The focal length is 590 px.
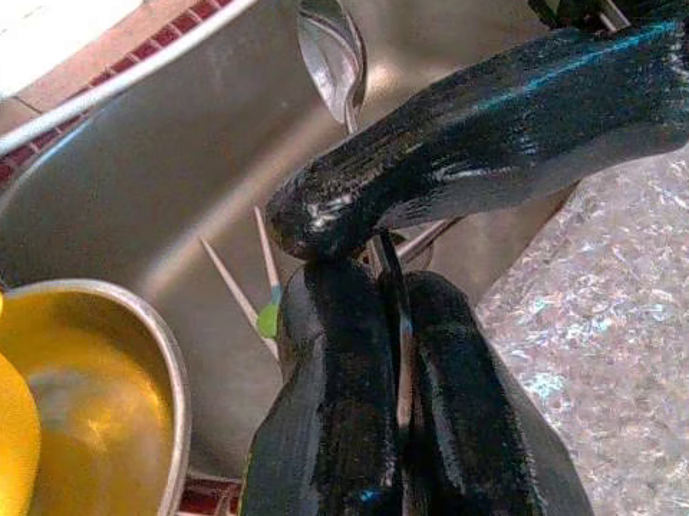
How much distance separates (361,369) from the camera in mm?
71

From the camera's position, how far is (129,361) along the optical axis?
22.0 cm

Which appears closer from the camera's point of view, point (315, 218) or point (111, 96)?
point (315, 218)

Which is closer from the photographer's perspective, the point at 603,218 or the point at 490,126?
the point at 490,126

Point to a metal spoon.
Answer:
(329,53)

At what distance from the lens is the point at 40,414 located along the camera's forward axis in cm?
22.1

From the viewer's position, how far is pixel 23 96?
430 millimetres

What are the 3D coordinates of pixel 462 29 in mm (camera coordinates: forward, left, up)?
(495, -101, 195)

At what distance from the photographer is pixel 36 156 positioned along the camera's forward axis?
0.386 meters

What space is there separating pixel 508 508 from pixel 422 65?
52.4 centimetres

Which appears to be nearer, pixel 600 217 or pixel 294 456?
pixel 294 456

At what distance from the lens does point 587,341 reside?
16.4 cm

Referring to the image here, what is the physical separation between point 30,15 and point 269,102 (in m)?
0.188

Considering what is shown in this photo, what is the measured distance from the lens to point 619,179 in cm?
19.6

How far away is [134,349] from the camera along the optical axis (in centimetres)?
21.6

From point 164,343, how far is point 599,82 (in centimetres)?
15.9

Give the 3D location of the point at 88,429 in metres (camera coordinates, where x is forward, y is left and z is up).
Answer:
(0.217, 0.097, -0.065)

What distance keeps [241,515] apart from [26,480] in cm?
16.1
